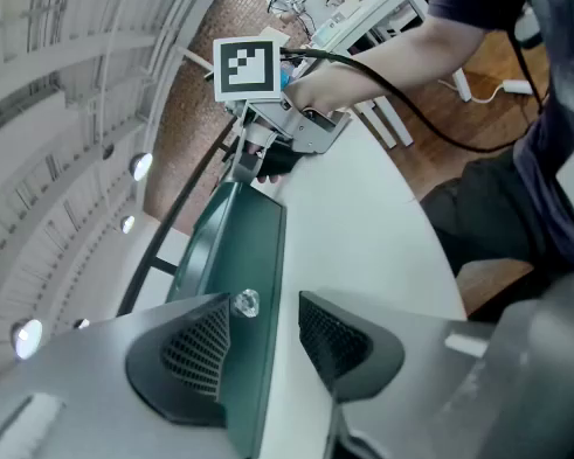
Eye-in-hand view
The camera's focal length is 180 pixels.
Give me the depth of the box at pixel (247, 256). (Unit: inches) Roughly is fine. 6
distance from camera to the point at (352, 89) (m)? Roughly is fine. 0.17
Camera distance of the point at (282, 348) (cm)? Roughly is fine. 14
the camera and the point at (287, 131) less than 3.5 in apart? Nope
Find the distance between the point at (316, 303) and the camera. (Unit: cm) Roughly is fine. 9
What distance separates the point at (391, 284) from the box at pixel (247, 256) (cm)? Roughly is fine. 11
